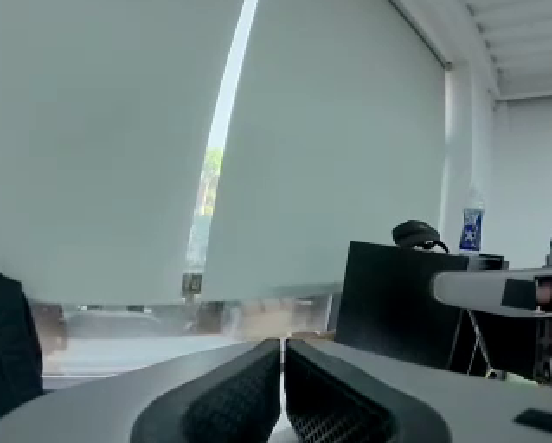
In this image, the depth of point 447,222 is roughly 180.0 centimetres.
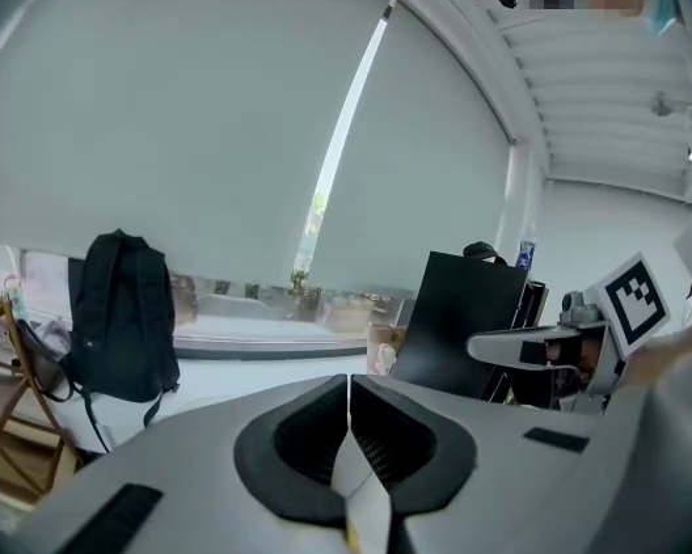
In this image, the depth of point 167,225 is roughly 49.0 centimetres.
